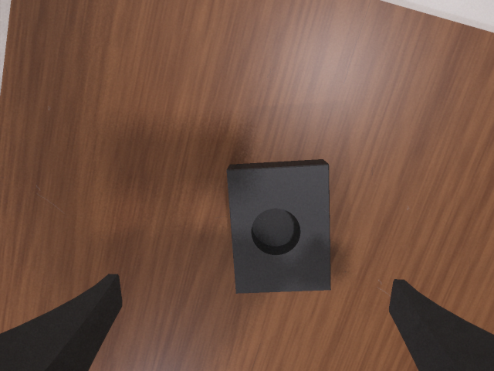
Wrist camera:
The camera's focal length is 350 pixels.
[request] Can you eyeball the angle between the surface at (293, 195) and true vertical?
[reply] About 90°.
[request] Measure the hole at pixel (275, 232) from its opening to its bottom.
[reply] About 0.5 inches.
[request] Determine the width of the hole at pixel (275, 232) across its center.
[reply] About 1.0 inches.
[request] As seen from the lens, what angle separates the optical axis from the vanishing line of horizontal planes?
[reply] About 78°.
